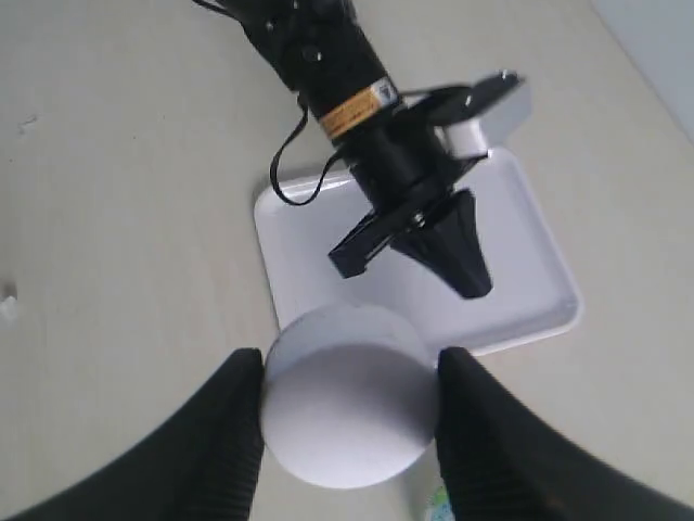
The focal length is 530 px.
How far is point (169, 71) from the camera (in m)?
0.551
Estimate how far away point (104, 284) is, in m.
0.463
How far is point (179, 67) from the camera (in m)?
0.554
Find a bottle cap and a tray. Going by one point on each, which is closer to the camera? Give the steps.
Bottle cap: at (347, 397), depth ≈ 9.8 cm
Tray: at (531, 271), depth ≈ 48.5 cm
Compare the depths: 9.8 < 48.5
Closer: bottle cap
